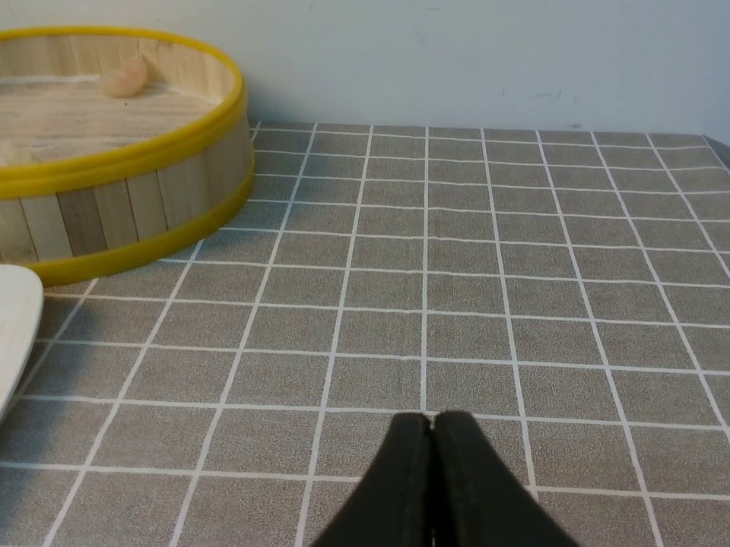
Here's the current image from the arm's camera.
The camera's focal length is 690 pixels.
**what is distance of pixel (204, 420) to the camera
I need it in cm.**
31.5cm

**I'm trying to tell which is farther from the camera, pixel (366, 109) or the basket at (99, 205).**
pixel (366, 109)

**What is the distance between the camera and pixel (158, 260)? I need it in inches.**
16.7in

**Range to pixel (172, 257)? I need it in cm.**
42.6cm

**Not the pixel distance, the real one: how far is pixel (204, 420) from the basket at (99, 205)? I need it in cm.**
14.5cm

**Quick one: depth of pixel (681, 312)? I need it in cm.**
36.2cm

